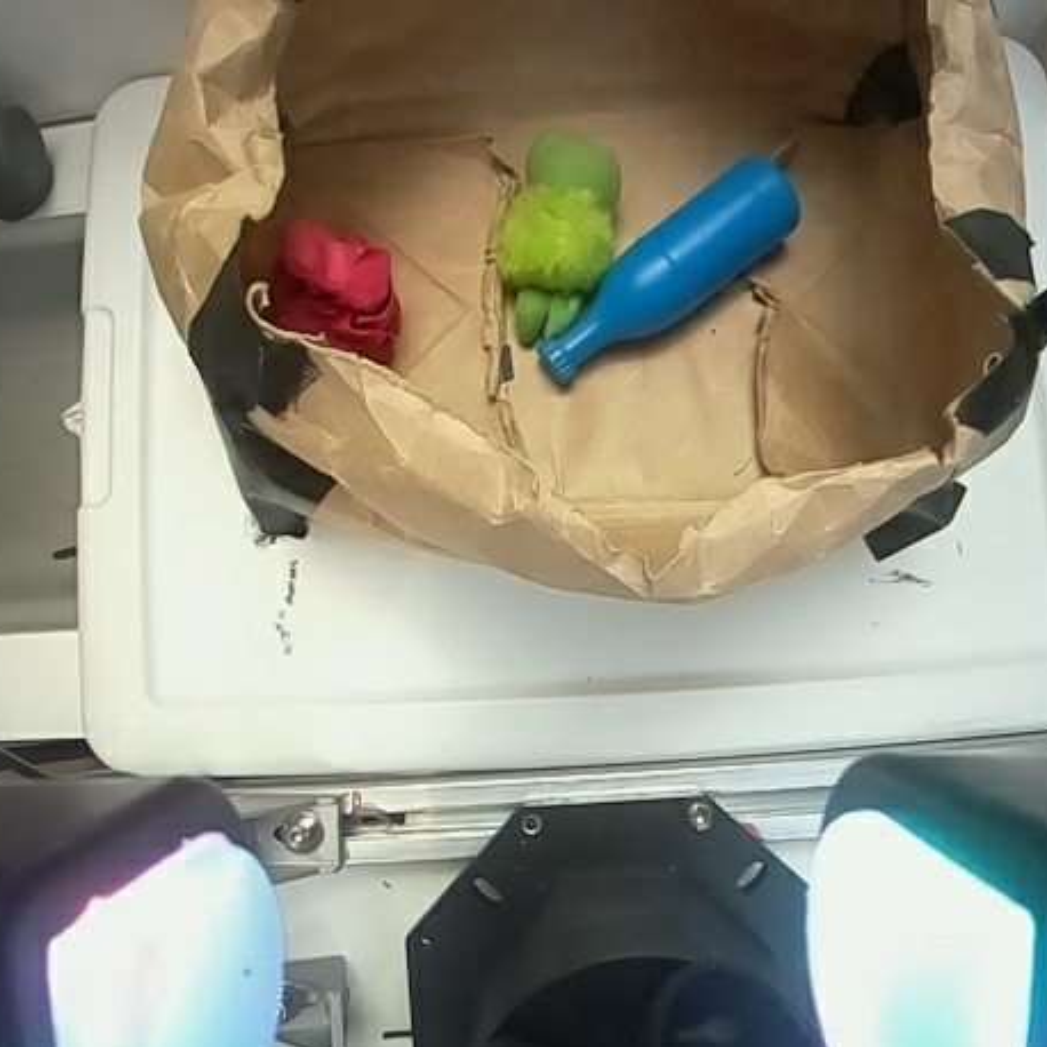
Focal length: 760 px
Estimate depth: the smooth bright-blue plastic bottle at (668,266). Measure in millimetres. 270 millimetres
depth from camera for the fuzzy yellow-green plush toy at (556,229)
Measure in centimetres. 26.6 centimetres
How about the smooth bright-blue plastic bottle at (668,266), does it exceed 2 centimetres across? yes
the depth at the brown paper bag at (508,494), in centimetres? 16.6 centimetres
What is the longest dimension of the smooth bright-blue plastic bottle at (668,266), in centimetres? 11.1 centimetres
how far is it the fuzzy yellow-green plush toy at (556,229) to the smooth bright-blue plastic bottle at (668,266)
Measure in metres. 0.043 metres
